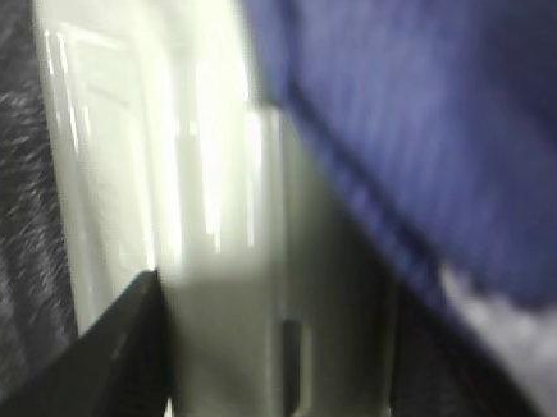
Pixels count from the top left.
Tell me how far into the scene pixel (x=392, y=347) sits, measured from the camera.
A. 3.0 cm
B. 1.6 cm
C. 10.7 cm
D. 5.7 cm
C. 10.7 cm
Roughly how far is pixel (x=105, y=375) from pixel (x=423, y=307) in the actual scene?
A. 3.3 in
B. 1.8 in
B. 1.8 in
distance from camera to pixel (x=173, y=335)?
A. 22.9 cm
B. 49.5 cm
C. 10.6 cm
C. 10.6 cm
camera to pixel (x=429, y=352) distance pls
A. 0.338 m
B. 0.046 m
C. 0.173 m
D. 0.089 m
D. 0.089 m
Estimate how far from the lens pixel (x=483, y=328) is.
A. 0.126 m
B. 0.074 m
B. 0.074 m
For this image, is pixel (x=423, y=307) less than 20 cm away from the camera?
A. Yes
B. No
A. Yes
